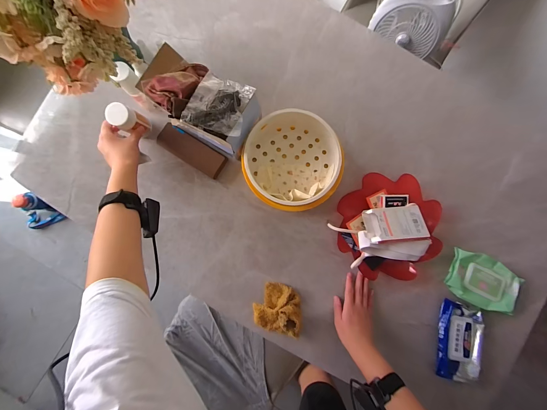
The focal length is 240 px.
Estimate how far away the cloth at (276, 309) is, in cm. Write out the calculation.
Opposite edges: (278, 282), (278, 333)
True size ≈ 11.4 cm
Size in the image = 333 − 282 = 51 px
Depth = focal length × true size / size in the image = 240 × 11.4 / 51 = 53.6 cm
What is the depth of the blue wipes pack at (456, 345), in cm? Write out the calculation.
Opposite edges: (462, 304), (456, 381)
True size ≈ 17.6 cm
Size in the image = √((462 − 456)² + (381 − 304)²) = 77 px
Depth = focal length × true size / size in the image = 240 × 17.6 / 77 = 54.9 cm
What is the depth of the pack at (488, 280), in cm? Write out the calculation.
Opposite edges: (448, 270), (518, 293)
True size ≈ 17.1 cm
Size in the image = √((518 − 448)² + (293 − 270)²) = 74 px
Depth = focal length × true size / size in the image = 240 × 17.1 / 74 = 55.5 cm
